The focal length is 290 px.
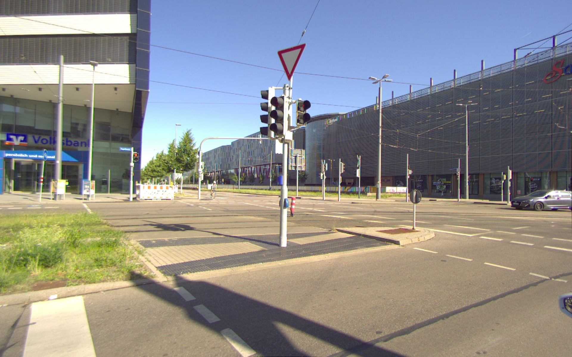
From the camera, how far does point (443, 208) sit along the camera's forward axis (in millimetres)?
17974

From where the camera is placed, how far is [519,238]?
311 inches

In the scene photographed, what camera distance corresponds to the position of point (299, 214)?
1259 centimetres

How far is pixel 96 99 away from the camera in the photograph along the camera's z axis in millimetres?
27112

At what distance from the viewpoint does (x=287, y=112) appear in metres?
6.85

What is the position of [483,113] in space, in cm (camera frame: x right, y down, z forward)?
(3646, -1198, 5466)

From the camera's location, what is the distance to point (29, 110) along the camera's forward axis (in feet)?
88.7

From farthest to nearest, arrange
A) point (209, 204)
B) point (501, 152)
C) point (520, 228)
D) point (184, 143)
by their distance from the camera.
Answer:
point (501, 152) > point (184, 143) > point (209, 204) > point (520, 228)

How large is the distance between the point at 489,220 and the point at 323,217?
6544 mm

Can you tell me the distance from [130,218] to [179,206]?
6.15 metres

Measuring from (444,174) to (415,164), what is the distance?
7180mm

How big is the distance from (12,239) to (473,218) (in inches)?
584

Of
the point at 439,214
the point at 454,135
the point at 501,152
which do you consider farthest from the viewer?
the point at 454,135

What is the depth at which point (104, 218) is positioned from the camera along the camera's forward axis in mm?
10005

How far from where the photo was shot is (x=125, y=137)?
30.6 meters

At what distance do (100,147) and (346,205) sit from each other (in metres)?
26.1

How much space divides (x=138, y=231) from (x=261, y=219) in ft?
13.7

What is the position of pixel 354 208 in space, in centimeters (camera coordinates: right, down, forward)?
(369, 152, 1638)

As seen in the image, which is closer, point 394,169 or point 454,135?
point 454,135

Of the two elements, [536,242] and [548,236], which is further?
[548,236]

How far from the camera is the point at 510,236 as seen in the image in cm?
823

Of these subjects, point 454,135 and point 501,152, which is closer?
point 501,152

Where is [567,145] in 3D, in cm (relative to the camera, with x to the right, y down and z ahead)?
(4267, -513, 4480)
